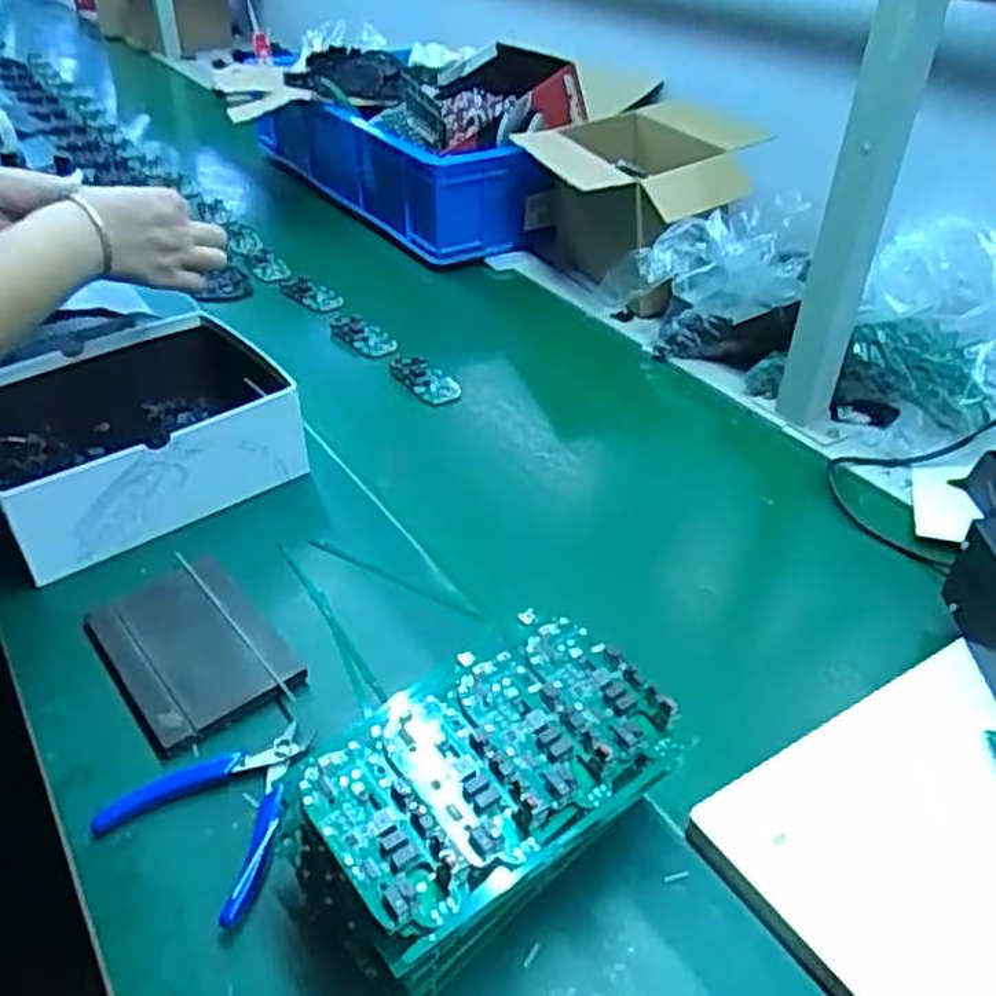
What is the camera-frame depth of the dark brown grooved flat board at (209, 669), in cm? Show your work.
Edges: (149, 580), (232, 723)
Physical span across the line of sight: about 11.2 cm
Apparent span = sqrt((232 - 149)^2 + (723 - 580)^2) = 165 px
Focal length: about 880 px
Distance = focal length * physical span / apparent span = 880 * 11.2 / 165 = 59.7 cm
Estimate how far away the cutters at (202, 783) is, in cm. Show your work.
Edges: (90, 830), (309, 742)
Physical span across the line of sight: about 13.8 cm
Apparent span = sqrt((309 - 90)^2 + (830 - 742)^2) = 236 px
Distance = focal length * physical span / apparent span = 880 * 13.8 / 236 = 51.5 cm
